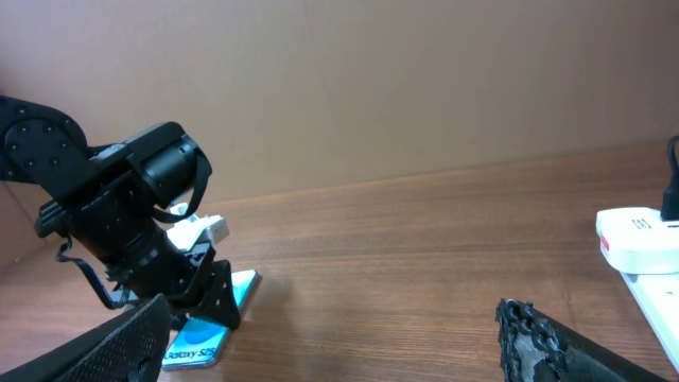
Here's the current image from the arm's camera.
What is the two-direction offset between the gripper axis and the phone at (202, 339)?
147 mm left / 230 mm down
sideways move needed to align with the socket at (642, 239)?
237 mm right
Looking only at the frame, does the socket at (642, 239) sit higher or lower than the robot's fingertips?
higher
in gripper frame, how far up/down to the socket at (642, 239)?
74 mm down
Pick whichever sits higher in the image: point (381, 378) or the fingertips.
the fingertips
